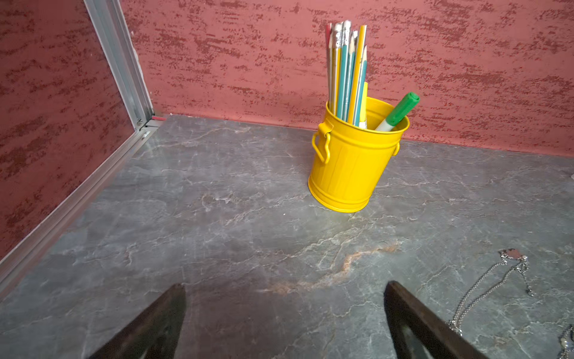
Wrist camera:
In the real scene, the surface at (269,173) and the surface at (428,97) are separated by 36.3 centimetres, point to point.
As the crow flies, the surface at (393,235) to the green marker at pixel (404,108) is 14.3 centimetres.
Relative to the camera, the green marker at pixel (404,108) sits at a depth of 22.0 centimetres.
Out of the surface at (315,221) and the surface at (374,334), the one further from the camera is the surface at (315,221).
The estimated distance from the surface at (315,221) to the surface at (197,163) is 19.5 centimetres.
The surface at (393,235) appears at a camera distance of 25.5 centimetres.
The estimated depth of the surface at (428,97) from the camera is 41.1 centimetres.
